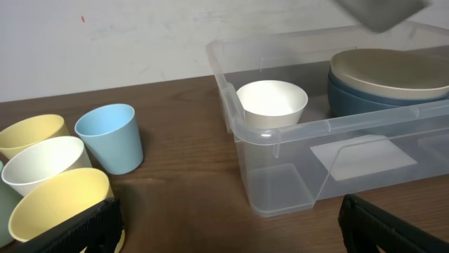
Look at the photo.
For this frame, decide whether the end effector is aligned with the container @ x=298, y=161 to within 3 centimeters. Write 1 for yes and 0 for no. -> 0
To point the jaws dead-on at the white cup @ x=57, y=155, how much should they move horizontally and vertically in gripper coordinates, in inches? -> In the tool frame, pointing the fingers straight at the white cup @ x=57, y=155 calls for a shift of 8.3 inches to the left and 3.3 inches down.
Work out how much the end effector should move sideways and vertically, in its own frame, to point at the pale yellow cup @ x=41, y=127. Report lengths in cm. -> You'd move 26.3 centimeters to the left and 7.0 centimeters down.
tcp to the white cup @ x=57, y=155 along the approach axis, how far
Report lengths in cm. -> It's 16.7 centimeters.
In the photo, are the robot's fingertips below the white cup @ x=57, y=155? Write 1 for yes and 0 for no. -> 1.
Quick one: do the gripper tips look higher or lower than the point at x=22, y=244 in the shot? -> In the shot, the gripper tips appear higher than the point at x=22, y=244.
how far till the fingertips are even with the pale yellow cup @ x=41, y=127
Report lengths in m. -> Still 0.216 meters.
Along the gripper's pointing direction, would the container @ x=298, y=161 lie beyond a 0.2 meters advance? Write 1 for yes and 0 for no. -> 0
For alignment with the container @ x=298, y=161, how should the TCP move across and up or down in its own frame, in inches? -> To center the container @ x=298, y=161 on the tool axis, the gripper moves 2.7 inches to the right and 1.9 inches down.
